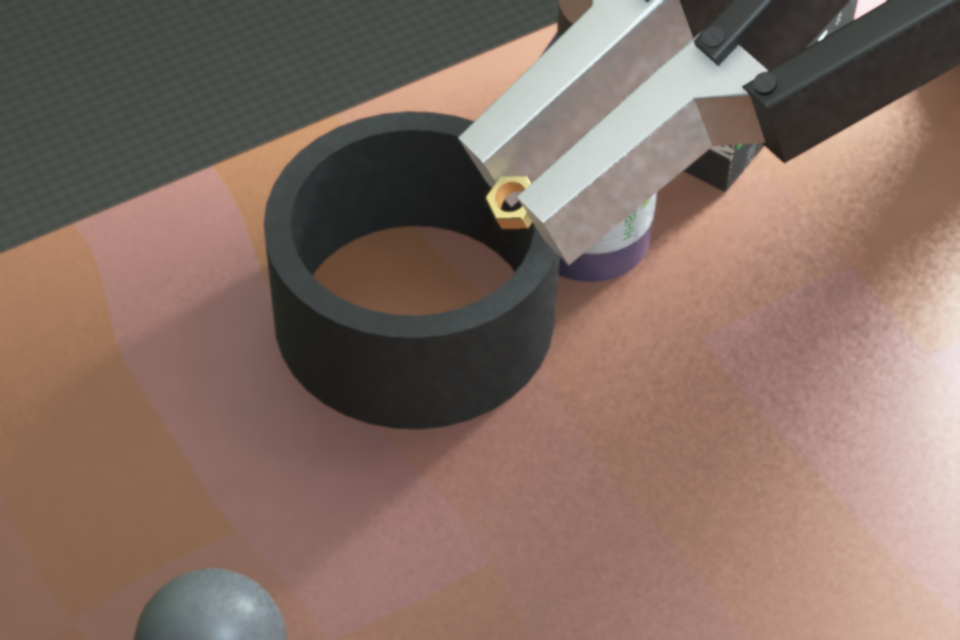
1. Which of the two, the nut at (501, 193) or pixel (904, 550), is further from the camera?
Pixel (904, 550)
2. What's the depth of pixel (362, 98) in this frame? No need to be exact.
1701 millimeters
3. What's the depth of pixel (389, 85) in this frame? No need to be exact.
1711 millimeters
